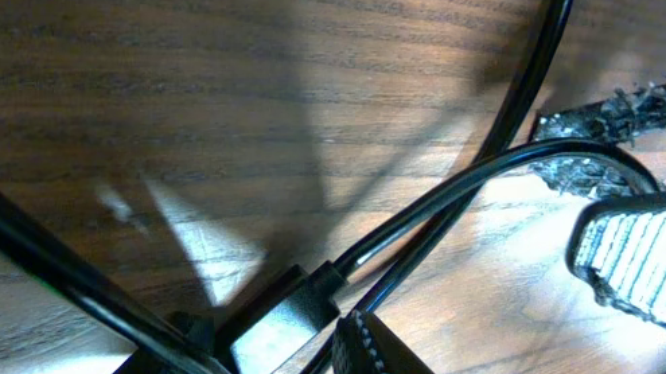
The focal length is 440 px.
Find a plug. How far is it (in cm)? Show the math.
Position in the image: (273, 327)
Edges: (260, 294), (303, 344)
Apparent size = sqrt((303 - 260)^2 + (344 - 294)^2) = 66 px
Actual size ≈ 1.5 cm
Distance from the camera = focal length * actual size / apparent size = 440 * 1.5 / 66 = 10.0 cm
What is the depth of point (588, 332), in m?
0.22
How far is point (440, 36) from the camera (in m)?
0.09
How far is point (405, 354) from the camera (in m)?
0.07
